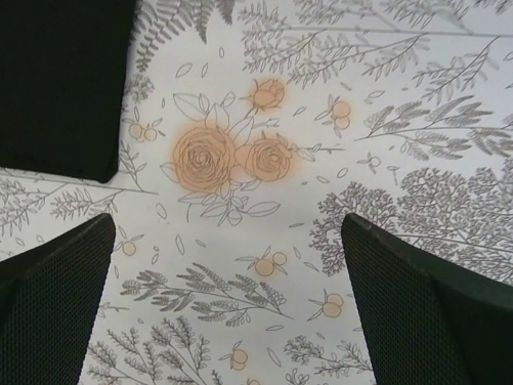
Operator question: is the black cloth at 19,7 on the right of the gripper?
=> no
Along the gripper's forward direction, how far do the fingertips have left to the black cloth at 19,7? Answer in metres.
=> I'd say 0.169 metres.
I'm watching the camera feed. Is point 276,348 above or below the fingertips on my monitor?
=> In the frame, point 276,348 is below the fingertips.
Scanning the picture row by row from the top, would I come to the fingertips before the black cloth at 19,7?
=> No.
